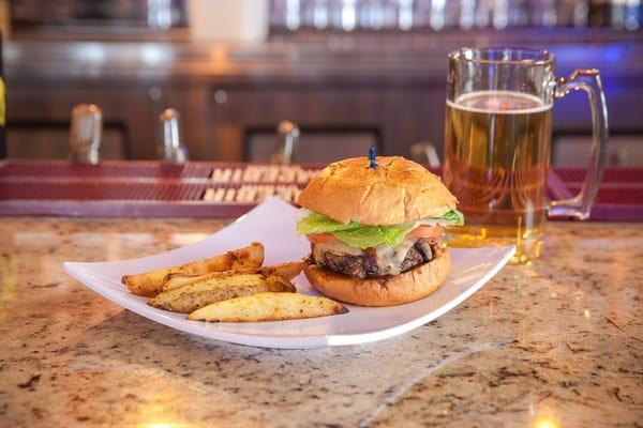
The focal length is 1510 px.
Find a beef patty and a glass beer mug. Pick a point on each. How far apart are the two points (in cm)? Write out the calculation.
Beef patty: at (376, 259), depth ≈ 104.7 cm
Glass beer mug: at (512, 144), depth ≈ 118.2 cm
Offset in the image plane ≈ 14.0 cm
Depth offset = 118.2 − 104.7 = 13.5 cm
Straight-line distance = √(offset in the image plane² + depth offset²) = √(14.0² + 13.5²) = 19.4 cm
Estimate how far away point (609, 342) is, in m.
1.032
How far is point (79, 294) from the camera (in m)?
1.115
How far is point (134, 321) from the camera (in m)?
1.060
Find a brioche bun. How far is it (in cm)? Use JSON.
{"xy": [377, 192], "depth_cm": 104.2}
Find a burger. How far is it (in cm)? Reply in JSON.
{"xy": [376, 231], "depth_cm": 103.9}
